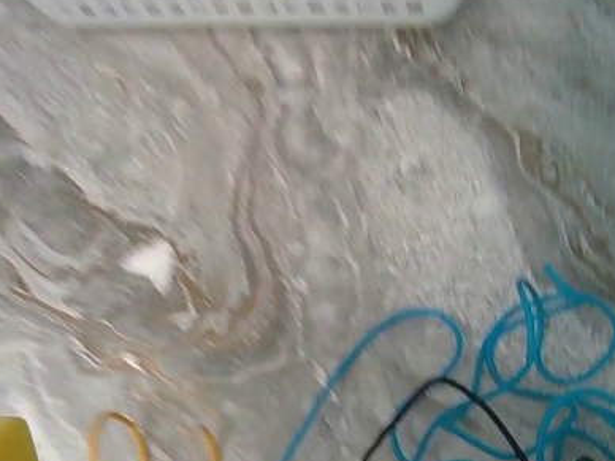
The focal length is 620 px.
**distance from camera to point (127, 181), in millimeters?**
255

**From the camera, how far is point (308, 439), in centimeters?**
19.8

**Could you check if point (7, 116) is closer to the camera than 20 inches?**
Yes

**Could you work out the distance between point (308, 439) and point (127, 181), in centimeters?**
12.7

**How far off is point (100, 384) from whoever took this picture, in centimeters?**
21.5

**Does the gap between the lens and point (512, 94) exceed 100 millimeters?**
Yes

